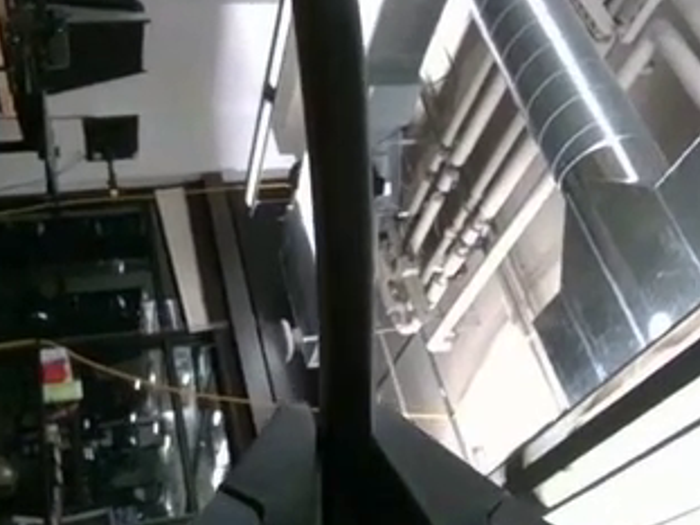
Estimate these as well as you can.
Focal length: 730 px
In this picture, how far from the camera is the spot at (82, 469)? around 15.6ft
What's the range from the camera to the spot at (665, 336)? around 5.7ft
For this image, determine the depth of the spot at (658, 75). around 8.5ft
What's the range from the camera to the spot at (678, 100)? around 8.2ft
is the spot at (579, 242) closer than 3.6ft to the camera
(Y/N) N
